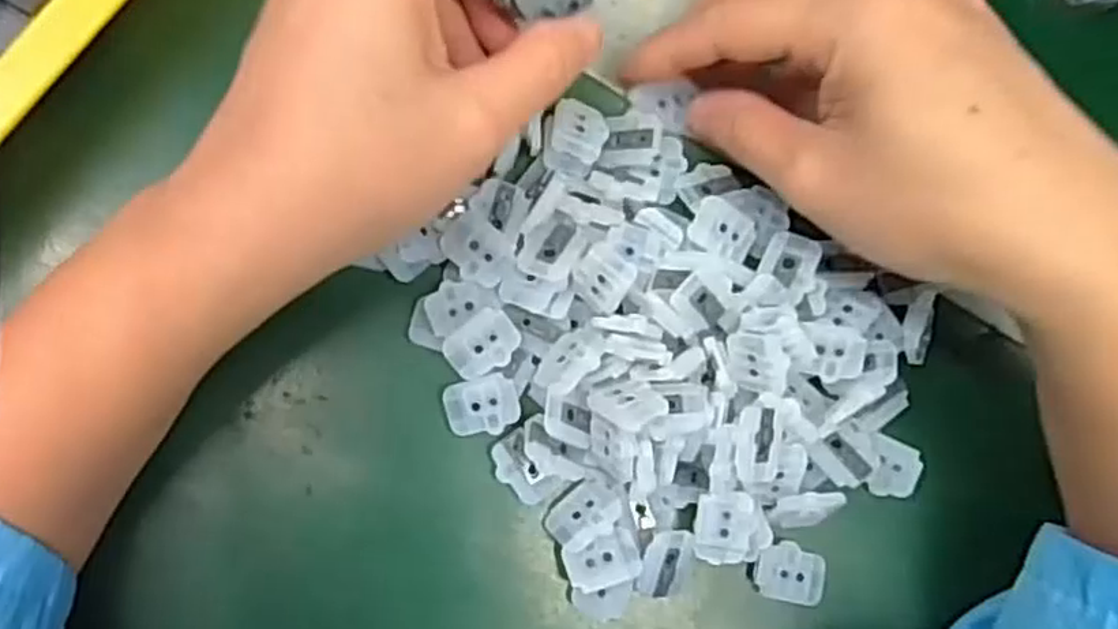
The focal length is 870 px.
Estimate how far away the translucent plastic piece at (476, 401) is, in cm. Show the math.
Edge pixels: (442, 404), (520, 404)
True span ≈ 2.3 cm
Span in pixels = 520 − 442 = 78 px
Depth = focal length × true span ÷ span in pixels = 870 × 2.3 ÷ 78 = 25.7 cm
